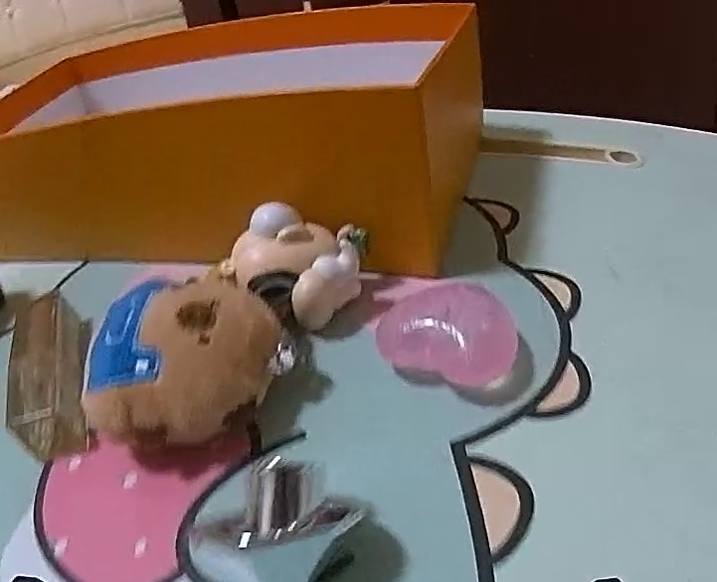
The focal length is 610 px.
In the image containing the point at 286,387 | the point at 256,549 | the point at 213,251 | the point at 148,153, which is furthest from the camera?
the point at 213,251

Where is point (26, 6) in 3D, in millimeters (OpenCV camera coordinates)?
(-507, -486, 810)

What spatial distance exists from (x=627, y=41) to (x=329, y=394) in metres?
0.732

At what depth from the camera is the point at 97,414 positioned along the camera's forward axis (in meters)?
0.144

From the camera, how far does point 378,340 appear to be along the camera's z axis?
0.562 feet

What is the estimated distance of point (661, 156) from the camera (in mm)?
266

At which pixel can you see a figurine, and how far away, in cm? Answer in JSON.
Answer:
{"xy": [305, 262], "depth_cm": 18.3}

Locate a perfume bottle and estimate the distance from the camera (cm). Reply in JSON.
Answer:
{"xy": [47, 371], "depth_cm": 17.0}

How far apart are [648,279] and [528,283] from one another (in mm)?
44

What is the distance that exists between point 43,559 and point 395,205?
14.6cm

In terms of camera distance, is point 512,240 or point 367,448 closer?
point 367,448

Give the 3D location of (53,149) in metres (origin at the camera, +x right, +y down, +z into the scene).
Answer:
(-0.112, -0.058, 0.208)

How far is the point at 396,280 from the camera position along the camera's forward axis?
209mm

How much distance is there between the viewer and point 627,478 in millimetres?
136

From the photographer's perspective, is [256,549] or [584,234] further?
[584,234]

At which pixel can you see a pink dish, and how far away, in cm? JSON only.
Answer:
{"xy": [449, 342], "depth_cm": 16.3}

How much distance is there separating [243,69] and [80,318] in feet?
0.523

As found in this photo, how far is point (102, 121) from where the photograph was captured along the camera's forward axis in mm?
195

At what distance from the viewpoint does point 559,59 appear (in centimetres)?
73.9

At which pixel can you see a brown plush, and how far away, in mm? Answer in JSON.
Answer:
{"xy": [181, 362], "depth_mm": 145}

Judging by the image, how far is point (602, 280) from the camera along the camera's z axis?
0.653ft

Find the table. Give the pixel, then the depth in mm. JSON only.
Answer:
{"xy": [713, 342], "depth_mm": 171}
